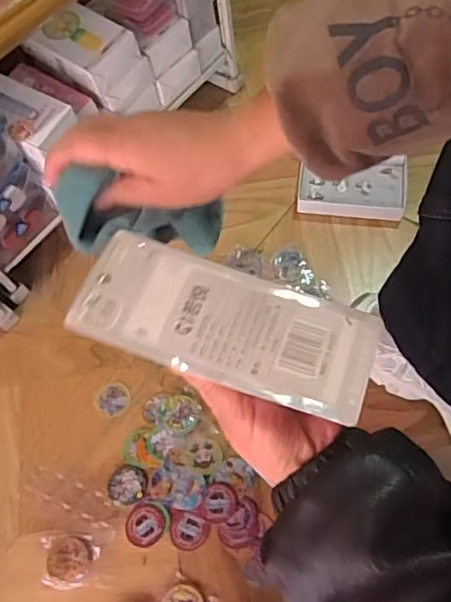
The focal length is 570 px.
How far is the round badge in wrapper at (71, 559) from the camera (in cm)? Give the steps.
Edges: (43, 546), (99, 546)
True span ≈ 6.5 cm
Apparent span = 99 - 43 = 56 px
Distance = focal length * true span / apparent span = 570 * 6.5 / 56 = 66.2 cm
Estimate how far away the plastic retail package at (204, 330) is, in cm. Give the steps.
Edges: (85, 278), (368, 374)
True span ≈ 18.6 cm
Apparent span = sqrt((368 - 85)^2 + (374 - 278)^2) = 299 px
Distance = focal length * true span / apparent span = 570 * 18.6 / 299 = 35.5 cm
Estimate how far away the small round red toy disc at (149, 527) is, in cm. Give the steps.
Edges: (146, 500), (146, 548)
True span ≈ 5.5 cm
Apparent span = 548 - 500 = 48 px
Distance = focal length * true span / apparent span = 570 * 5.5 / 48 = 65.3 cm
